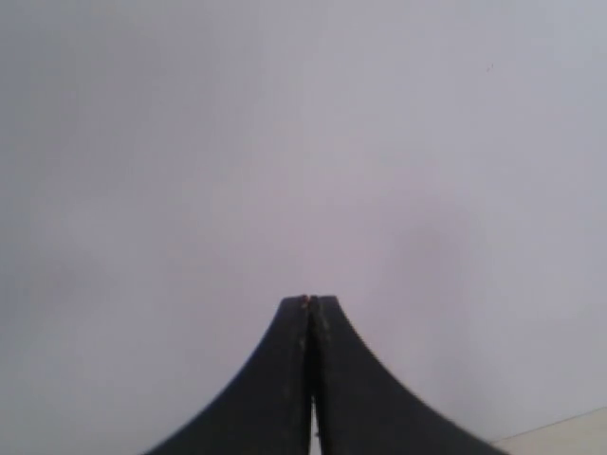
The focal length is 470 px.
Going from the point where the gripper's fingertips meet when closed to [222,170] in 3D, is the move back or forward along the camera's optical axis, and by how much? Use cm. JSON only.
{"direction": "forward", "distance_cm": 42.7}

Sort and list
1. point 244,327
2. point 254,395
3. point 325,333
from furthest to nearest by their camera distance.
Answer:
point 244,327
point 325,333
point 254,395

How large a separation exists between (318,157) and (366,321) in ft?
0.749

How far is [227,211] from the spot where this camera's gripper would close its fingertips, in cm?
44.6

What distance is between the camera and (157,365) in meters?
0.568

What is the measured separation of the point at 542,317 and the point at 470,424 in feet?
0.612

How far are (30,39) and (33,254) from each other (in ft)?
0.749

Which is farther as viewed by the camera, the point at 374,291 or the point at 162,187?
the point at 374,291

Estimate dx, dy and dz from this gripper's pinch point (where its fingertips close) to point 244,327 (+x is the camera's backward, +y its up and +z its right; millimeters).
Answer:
(-464, -120, -73)

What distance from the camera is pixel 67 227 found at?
0.521m

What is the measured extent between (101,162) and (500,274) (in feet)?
1.745

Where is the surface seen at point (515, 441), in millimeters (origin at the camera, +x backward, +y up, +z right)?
(-691, -345, 313)

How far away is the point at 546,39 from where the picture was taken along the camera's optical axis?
604 millimetres

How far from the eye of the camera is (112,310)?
1.791 feet

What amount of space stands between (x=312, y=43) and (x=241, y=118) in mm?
121

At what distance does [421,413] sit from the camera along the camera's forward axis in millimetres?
67

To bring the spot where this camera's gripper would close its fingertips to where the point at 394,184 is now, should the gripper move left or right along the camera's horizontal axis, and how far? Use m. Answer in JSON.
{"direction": "right", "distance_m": 0.116}

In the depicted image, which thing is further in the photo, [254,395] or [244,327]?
[244,327]

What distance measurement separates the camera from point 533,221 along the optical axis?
646mm

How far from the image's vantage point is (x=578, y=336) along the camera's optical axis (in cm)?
70.0

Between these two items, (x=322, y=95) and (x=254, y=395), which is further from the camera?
(x=322, y=95)

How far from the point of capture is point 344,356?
85mm

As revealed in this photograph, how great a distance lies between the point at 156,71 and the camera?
51.6 centimetres

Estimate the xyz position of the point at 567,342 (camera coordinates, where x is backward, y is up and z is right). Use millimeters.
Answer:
(-697, -202, 393)

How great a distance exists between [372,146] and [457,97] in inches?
5.00

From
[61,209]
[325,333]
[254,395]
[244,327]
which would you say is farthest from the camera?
[244,327]

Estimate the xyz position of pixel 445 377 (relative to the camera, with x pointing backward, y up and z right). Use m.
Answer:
(-0.662, -0.241, 0.202)
